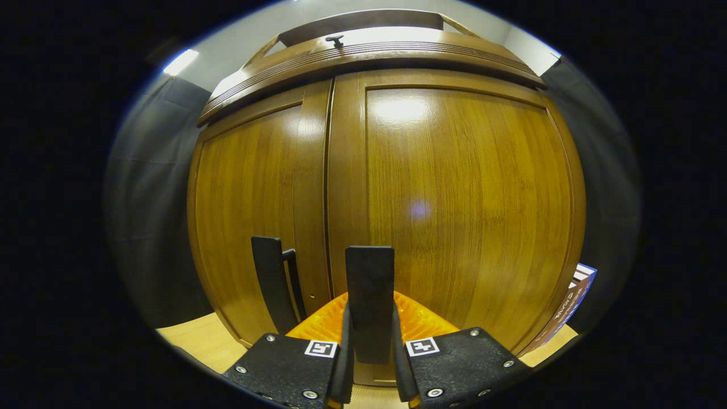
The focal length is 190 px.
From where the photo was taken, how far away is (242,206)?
19.0 centimetres

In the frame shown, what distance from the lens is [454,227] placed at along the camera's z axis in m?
0.14

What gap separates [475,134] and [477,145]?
0.01 metres

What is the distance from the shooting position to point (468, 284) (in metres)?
0.13

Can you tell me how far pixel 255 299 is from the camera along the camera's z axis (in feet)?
0.62

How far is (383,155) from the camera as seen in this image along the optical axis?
15.0 cm

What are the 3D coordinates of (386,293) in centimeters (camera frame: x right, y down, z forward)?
(1.5, 6.6, 11.1)

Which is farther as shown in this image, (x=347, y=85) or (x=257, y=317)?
(x=257, y=317)

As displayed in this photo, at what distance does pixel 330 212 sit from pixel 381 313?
0.343 feet

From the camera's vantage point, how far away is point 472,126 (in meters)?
0.13

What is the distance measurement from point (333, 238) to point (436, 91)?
19.5 cm

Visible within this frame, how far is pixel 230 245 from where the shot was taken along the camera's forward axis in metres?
0.20

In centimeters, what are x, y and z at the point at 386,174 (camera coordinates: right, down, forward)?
(1.8, -3.3, 14.9)

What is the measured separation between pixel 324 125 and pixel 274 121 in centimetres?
7.8

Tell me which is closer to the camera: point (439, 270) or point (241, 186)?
point (439, 270)

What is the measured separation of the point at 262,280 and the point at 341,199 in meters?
0.11

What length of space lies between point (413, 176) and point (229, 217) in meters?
0.23

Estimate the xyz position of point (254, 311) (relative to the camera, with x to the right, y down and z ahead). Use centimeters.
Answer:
(-16.5, 17.5, 19.3)

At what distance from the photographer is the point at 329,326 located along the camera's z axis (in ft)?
0.29

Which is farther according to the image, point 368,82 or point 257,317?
point 257,317

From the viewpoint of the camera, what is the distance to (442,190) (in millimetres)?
139
